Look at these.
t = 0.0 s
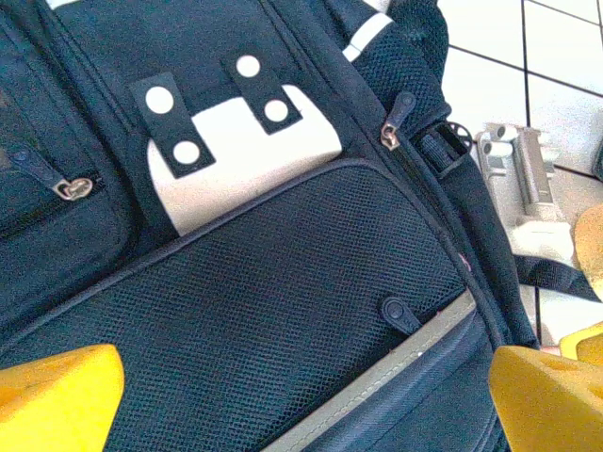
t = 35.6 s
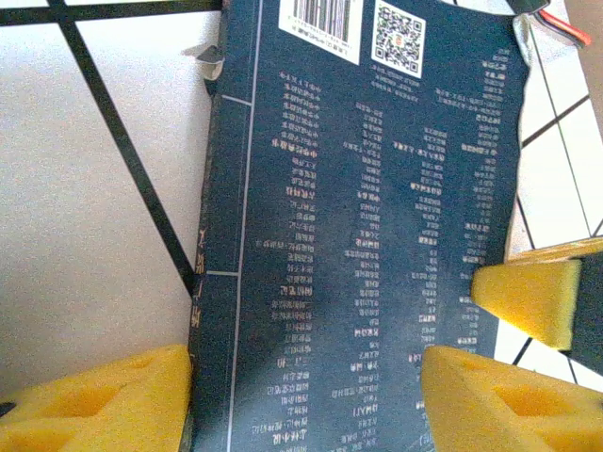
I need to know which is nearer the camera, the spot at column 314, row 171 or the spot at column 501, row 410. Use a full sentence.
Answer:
Comparing how far the spot at column 314, row 171 and the spot at column 501, row 410 are from the camera, the nearer is the spot at column 501, row 410.
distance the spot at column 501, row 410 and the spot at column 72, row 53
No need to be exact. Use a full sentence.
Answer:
Between the spot at column 501, row 410 and the spot at column 72, row 53, the distance is 12cm.
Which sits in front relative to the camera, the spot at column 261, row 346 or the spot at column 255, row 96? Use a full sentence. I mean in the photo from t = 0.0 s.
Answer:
From the camera's viewpoint, the closer of the spot at column 261, row 346 and the spot at column 255, row 96 is the spot at column 261, row 346.
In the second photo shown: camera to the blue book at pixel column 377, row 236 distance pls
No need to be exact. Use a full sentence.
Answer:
The blue book at pixel column 377, row 236 sits 14cm from the camera.
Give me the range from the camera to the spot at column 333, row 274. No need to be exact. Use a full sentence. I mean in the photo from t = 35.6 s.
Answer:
The spot at column 333, row 274 is at a depth of 12cm.
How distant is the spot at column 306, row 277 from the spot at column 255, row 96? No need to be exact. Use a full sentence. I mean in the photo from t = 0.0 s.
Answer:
Taking depth into account, the spot at column 255, row 96 and the spot at column 306, row 277 are 11cm apart.
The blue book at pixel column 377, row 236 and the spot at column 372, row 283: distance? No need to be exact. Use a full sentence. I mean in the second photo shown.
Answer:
A straight line from the blue book at pixel column 377, row 236 to the spot at column 372, row 283 would be 2cm long.
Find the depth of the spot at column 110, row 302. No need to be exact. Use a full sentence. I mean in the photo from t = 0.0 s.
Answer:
Relative to the camera, the spot at column 110, row 302 sits at a depth of 16cm.
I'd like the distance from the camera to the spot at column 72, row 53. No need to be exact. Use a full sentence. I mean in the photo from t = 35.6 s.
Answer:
The spot at column 72, row 53 has a depth from the camera of 9cm.
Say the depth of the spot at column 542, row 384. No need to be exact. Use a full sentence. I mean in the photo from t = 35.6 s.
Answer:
Relative to the camera, the spot at column 542, row 384 sits at a depth of 7cm.
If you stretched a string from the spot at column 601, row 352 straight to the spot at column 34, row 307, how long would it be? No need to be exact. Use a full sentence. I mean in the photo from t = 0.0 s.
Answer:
The spot at column 601, row 352 and the spot at column 34, row 307 are 25cm apart.
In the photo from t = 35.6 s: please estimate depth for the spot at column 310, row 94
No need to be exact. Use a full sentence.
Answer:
Relative to the camera, the spot at column 310, row 94 sits at a depth of 12cm.
